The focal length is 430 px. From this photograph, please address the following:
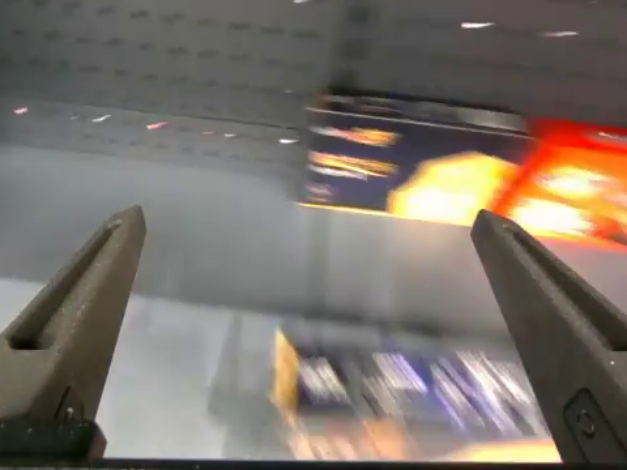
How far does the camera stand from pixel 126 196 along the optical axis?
399 mm

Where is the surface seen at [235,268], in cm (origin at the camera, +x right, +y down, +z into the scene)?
(-6.8, 2.9, 36.3)

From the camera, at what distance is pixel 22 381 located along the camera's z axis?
64mm

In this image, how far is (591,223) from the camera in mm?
427

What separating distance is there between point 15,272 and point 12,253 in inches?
0.85

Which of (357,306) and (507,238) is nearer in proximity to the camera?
(507,238)

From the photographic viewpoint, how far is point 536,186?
1.320 ft

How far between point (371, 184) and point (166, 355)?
23.9cm

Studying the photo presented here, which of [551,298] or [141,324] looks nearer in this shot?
[551,298]

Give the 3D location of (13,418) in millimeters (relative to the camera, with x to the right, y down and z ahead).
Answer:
(-44, 27, 59)

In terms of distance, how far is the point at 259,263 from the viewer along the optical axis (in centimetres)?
37.0

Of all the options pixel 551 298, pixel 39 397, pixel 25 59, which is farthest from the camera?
pixel 25 59

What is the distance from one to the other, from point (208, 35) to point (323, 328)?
26.7 centimetres

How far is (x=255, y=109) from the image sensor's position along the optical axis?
0.411m

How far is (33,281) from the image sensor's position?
32.7 centimetres

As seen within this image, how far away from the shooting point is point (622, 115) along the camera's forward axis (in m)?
0.396

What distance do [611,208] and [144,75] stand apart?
1.501ft
